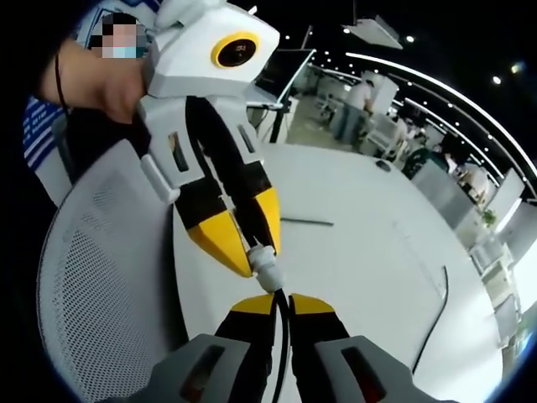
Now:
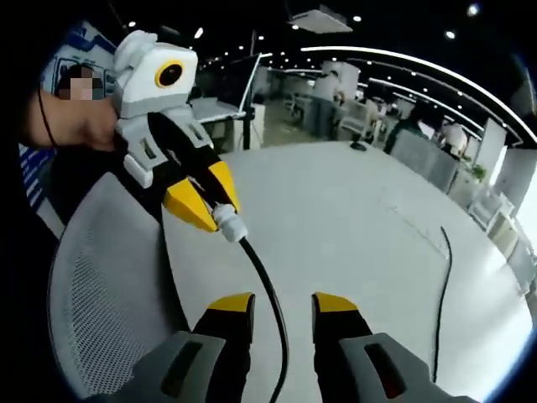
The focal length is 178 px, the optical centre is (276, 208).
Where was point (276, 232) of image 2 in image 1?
[290, 241]
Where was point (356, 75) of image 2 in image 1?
[393, 91]
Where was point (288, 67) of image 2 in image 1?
[328, 67]
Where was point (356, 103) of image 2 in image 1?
[388, 120]
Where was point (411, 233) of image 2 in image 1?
[415, 269]
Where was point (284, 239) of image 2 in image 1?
[297, 250]
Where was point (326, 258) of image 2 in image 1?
[334, 278]
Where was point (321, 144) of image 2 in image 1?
[348, 155]
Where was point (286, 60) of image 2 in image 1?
[328, 60]
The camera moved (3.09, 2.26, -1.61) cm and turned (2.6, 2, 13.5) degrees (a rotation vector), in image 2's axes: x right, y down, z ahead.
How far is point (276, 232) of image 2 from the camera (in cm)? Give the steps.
Same point in image 1: (290, 241)
Lens distortion: small
With the camera's turn undone = (290, 241) rotated by (-2.6, -2, -13.5) degrees = (292, 246)
Shift in x = 292 - 276 = 16 px
Pixels from centre = 292 - 276 = 16 px
Depth = (focal length * move right - pixels from centre * move ahead) / shift = (178 * 3.09 - 16 * (-1.61)) / 16 = (550.02 - (-25.76)) / 16 = 575.78 / 16 = 36.0 cm
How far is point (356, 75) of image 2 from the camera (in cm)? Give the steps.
Same point in image 1: (393, 91)
Lens distortion: too large to triangulate
Estimated depth ≈ 338.4 cm
